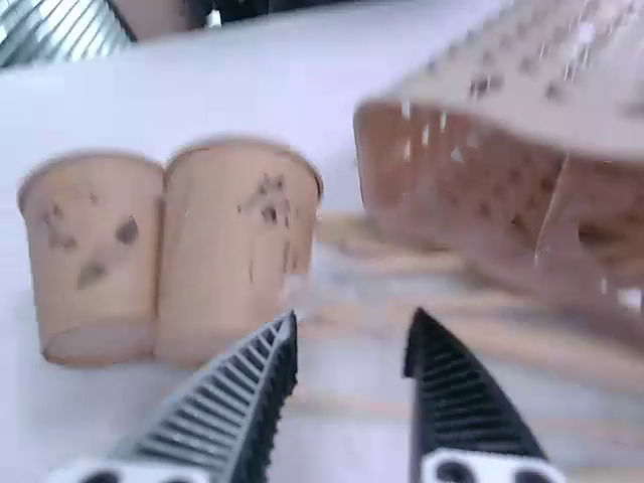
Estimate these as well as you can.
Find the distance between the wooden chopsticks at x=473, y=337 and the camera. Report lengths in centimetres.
Somewhere near 15.5 cm.
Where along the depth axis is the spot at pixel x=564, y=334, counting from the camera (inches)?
Looks like 5.9 in.
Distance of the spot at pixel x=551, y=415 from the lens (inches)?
Roughly 5.5 in from the viewpoint.
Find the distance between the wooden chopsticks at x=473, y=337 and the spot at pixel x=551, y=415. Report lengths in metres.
About 0.032 m, straight-line.
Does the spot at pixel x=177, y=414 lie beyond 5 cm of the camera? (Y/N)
Y
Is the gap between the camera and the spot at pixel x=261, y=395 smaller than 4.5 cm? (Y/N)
N
